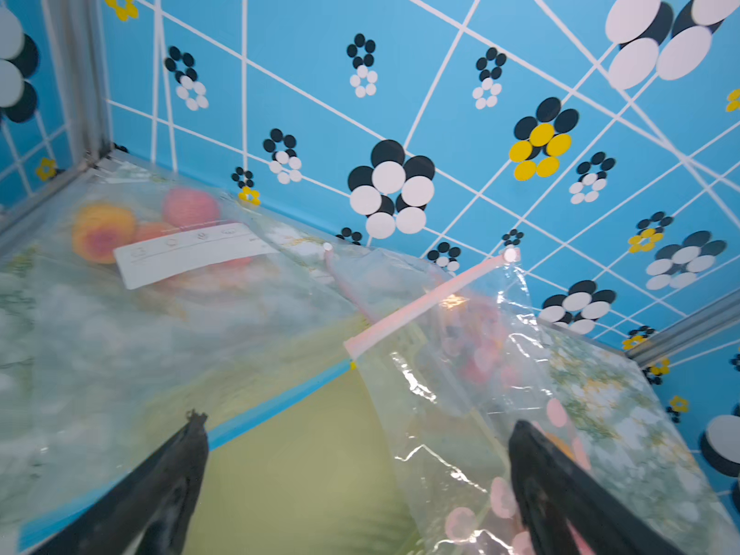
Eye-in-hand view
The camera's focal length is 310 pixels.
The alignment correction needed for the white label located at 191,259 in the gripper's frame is 159 millimeters to the left and 48 millimeters down.
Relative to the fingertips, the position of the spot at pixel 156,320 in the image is higher.
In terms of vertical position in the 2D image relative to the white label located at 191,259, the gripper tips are further down.
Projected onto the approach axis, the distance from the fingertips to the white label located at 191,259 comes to 213 millimeters.
